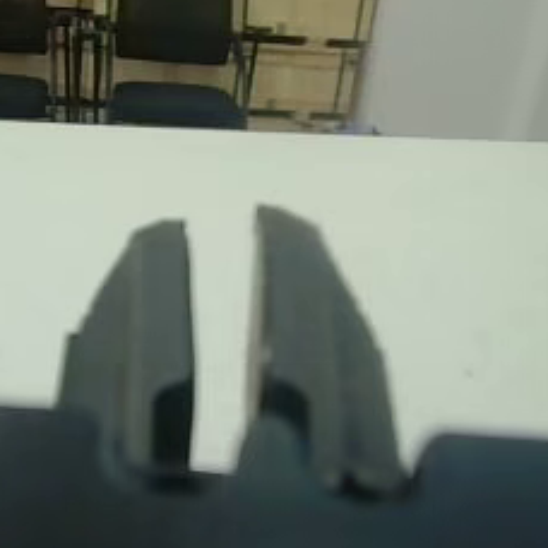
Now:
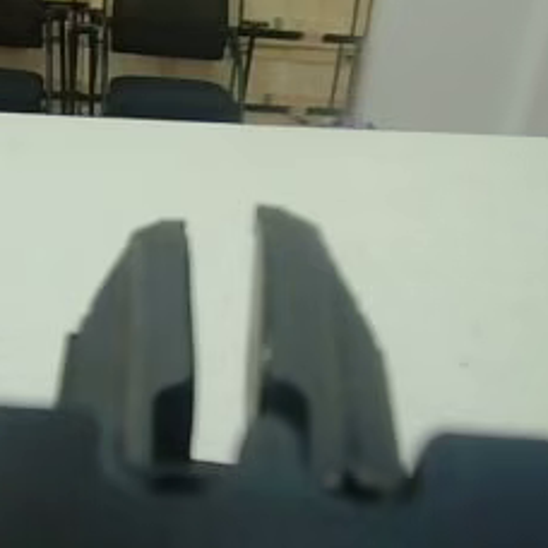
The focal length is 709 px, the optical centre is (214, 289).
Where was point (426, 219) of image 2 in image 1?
[428, 224]
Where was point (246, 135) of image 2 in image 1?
[249, 140]
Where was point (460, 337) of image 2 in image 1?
[461, 343]
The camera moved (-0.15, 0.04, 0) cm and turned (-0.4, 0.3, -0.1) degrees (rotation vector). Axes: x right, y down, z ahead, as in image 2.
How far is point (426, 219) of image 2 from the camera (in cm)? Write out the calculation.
Match in image 1: (428, 224)
Lens distortion: small
With the camera's turn undone = (428, 224) rotated by (0.4, -0.3, 0.1) degrees = (424, 219)
Shift in x = 424 - 426 = -2 px, too small to triangulate
Depth by eye ≈ 46.1 cm
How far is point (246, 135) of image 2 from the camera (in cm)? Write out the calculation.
Match in image 1: (249, 140)
Lens distortion: small
With the camera's turn undone = (249, 140) rotated by (0.4, -0.3, 0.1) degrees = (246, 135)
Shift in x = 246 - 246 = 0 px, too small to triangulate
Depth by eye ≈ 62.7 cm
